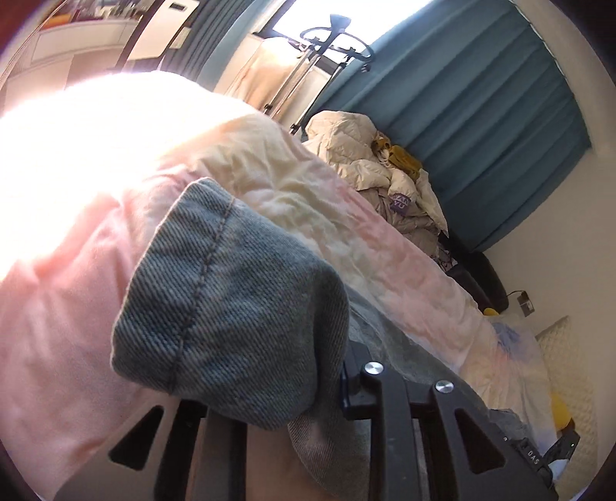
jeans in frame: Yes
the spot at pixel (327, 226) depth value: 14 inches
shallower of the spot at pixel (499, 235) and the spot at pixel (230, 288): The spot at pixel (230, 288)
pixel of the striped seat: Not found
